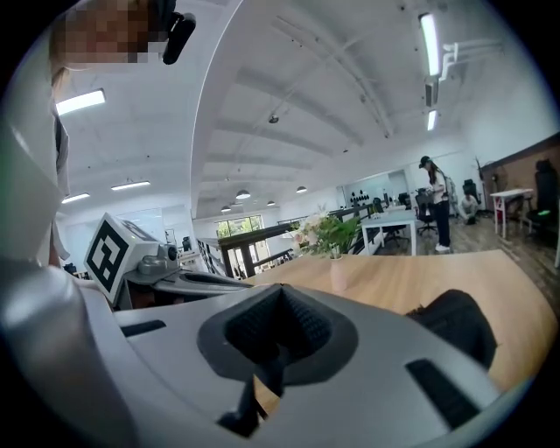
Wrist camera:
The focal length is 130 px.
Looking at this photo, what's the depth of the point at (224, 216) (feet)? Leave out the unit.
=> 19.5
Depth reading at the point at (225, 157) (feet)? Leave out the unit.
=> 13.2
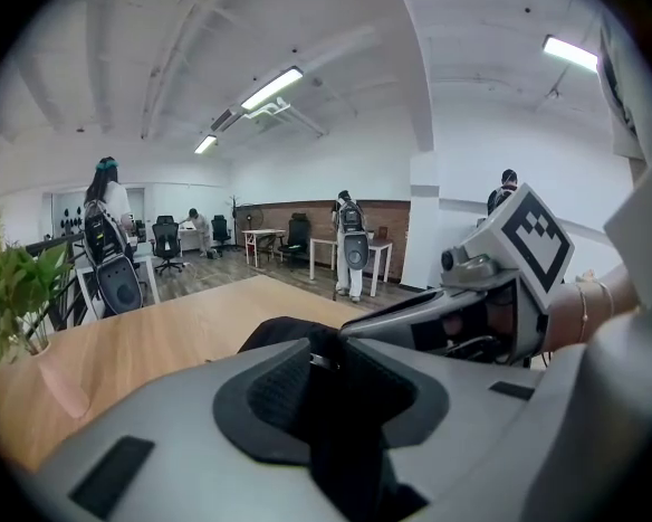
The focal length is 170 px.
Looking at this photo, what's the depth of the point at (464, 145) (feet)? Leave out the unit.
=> 5.4
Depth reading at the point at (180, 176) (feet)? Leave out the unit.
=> 11.8
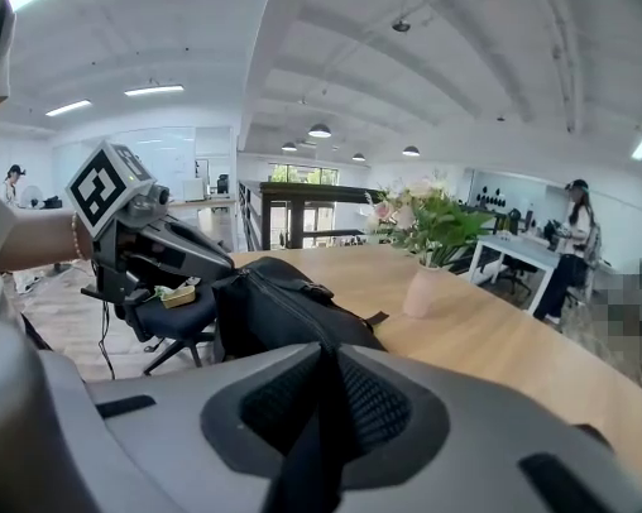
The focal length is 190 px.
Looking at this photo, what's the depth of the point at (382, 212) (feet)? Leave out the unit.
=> 1.2
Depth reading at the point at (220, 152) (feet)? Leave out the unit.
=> 14.4
